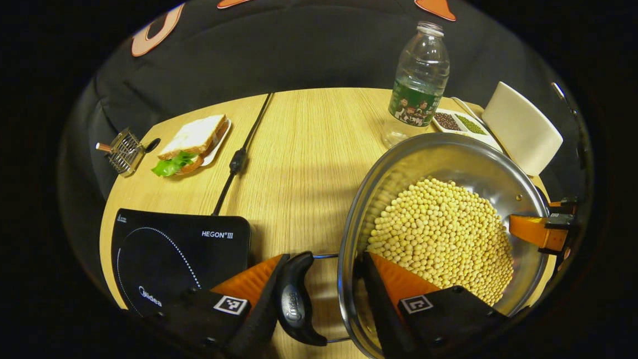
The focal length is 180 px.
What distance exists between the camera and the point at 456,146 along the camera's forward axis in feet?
0.467

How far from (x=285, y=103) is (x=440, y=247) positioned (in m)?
0.374

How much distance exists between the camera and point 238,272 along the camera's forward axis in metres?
0.107

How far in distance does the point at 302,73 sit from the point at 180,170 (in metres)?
0.373

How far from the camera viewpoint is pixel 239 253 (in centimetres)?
11.7

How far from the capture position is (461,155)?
15.0 cm

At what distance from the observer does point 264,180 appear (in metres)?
0.214

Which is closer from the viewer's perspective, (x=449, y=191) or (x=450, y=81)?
(x=449, y=191)

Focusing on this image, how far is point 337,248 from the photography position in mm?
160

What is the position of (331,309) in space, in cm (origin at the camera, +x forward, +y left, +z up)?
(12.2, -1.0, -13.5)

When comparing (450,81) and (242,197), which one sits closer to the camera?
(242,197)

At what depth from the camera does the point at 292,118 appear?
0.295 meters

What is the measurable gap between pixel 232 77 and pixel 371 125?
0.398m

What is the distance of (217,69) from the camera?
13.07 inches

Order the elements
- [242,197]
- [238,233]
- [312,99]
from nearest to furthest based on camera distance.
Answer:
1. [238,233]
2. [242,197]
3. [312,99]

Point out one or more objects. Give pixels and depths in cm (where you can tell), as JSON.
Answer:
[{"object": "small wire rack", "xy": [123, 151]}, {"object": "black induction cooktop", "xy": [172, 257]}, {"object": "wooden table", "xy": [305, 145], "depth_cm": 24.8}, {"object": "sandwich plate", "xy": [191, 143], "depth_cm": 21.4}, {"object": "steel pot", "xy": [411, 163], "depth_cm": 15.5}]

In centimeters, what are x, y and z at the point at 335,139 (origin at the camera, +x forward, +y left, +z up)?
(25.3, -2.4, 6.5)

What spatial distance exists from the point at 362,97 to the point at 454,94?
1.155 ft
